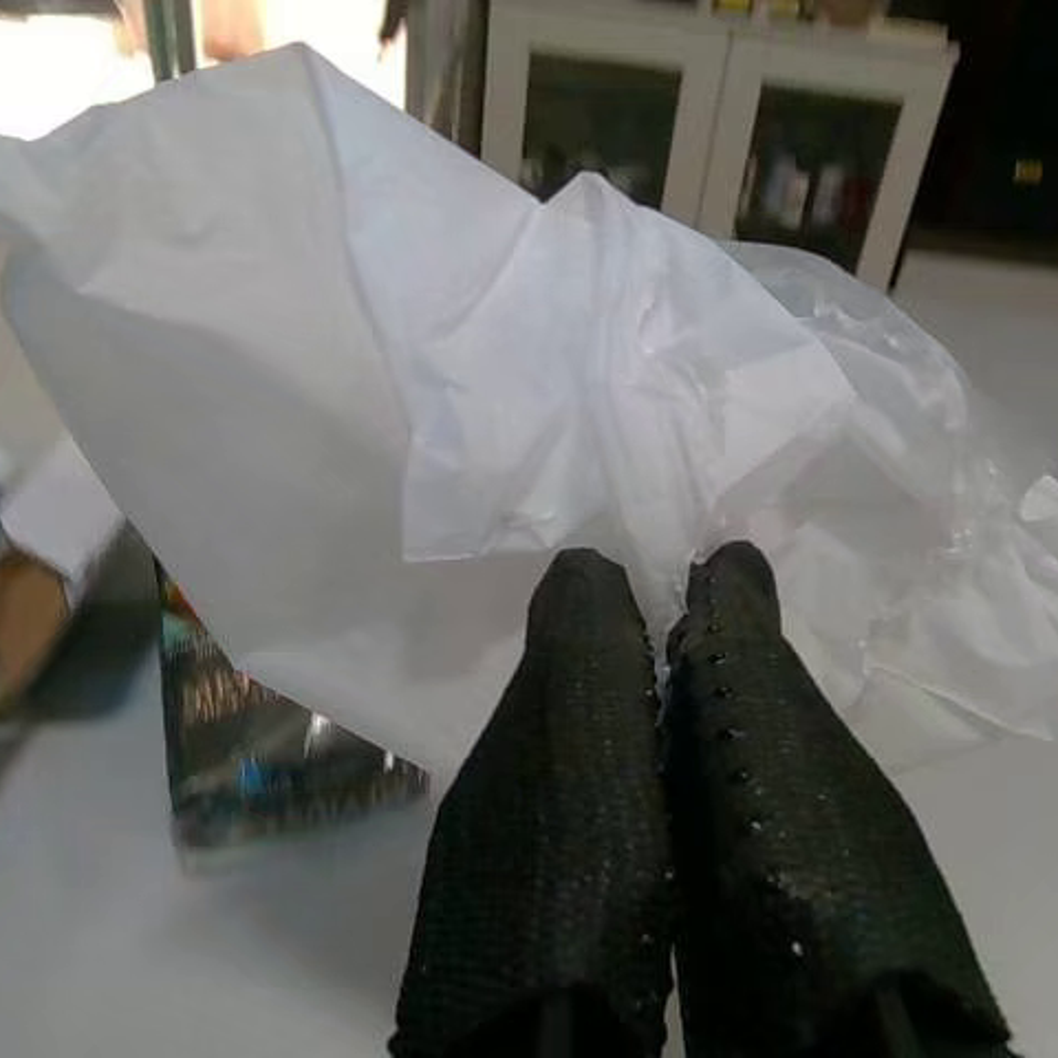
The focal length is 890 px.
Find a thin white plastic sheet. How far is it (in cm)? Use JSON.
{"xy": [360, 375], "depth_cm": 10.8}
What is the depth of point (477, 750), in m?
0.067
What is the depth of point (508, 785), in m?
0.062
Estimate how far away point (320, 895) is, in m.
0.183
